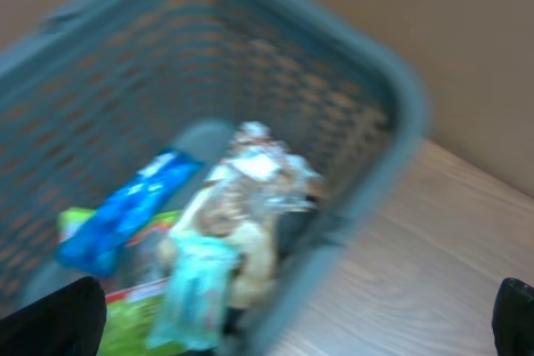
how far till the fingertips are even with the grey basket at (189, 50)
A. 160.1 cm
B. 78.4 cm
C. 38.4 cm
-> C
I'm trying to aim at the grey basket at (189, 50) — tell me the sideways and up/down shift.
A. left 12.3 cm and up 0.4 cm
B. right 12.3 cm and up 0.4 cm
-> A
